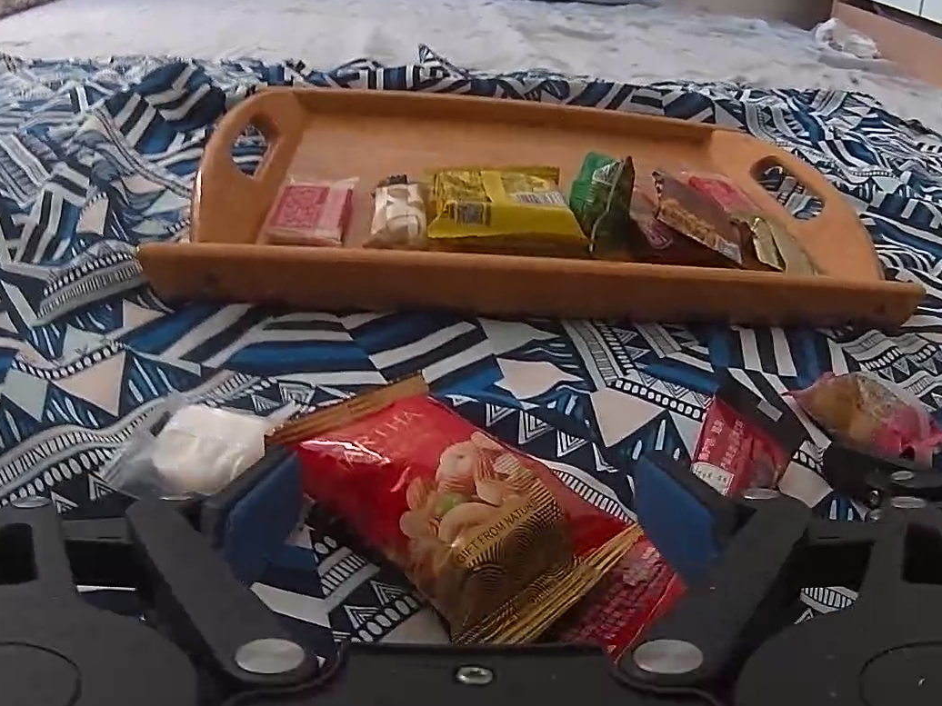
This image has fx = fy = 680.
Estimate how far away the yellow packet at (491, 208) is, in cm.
32.1
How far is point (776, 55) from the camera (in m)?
1.03
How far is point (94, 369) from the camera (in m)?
0.23
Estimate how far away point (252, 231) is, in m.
0.32
